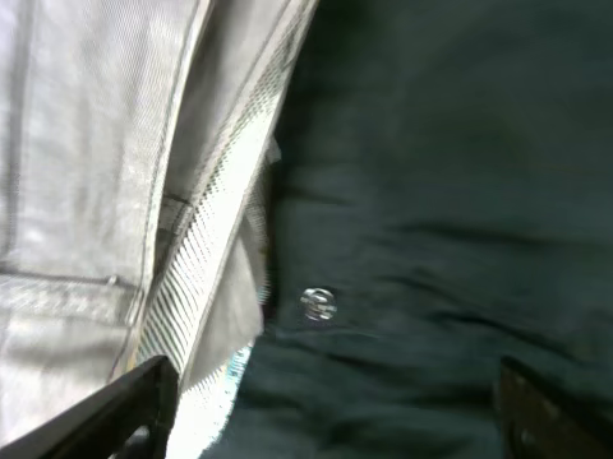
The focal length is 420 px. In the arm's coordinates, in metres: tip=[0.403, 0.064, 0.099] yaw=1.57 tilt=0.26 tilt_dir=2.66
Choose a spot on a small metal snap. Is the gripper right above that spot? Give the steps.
Small metal snap: pixel (318, 304)
Where the gripper would land: (308, 253)
Offset right in the image ≈ 0.005 m
Offset up in the image ≈ -0.028 m
Image right, in the arm's axes = (cos(yaw), sin(yaw)) = (cos(1.57), sin(1.57)) = (0.001, 1.000)
Image up, in the arm's axes = (-sin(yaw), cos(yaw)) = (-1.000, 0.001)
Move = offset right · image right + offset up · image up = 0.005 · (0.001, 1.000) + (-0.028) · (-1.000, 0.001) = (0.028, 0.005) m
New position = tip + move = (0.403, 0.064) + (0.028, 0.005) = (0.431, 0.069) m
Distance to move = √(0.028² + 0.005²) = 0.028 m
Lined up (within 0.02 m)? 0.028 ≥ 0.02, so no
